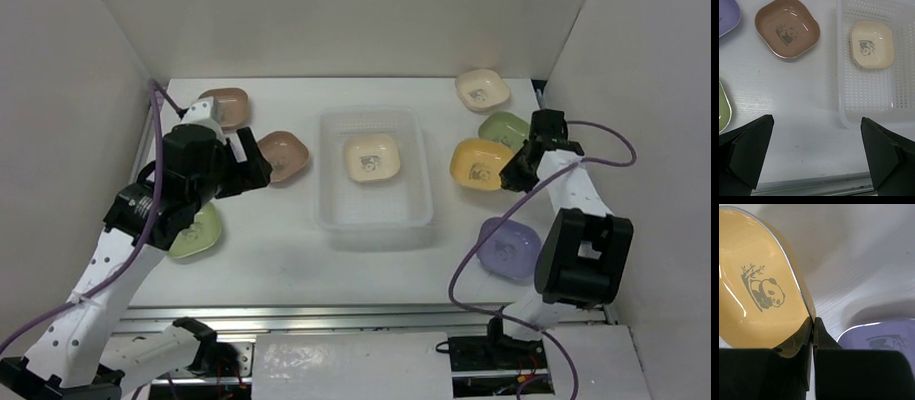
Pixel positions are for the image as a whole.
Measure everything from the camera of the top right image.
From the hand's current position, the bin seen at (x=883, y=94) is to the right.
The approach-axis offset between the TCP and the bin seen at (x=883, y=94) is 10.4 in.
